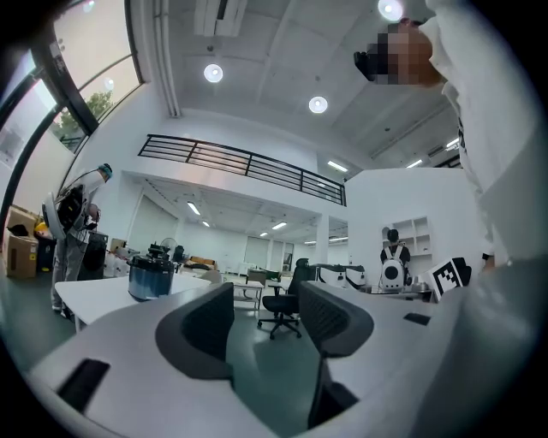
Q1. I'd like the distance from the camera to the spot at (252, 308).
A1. approx. 2.4 metres

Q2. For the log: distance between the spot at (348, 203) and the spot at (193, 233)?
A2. approx. 7.7 metres

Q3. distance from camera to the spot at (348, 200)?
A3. approx. 3.7 metres

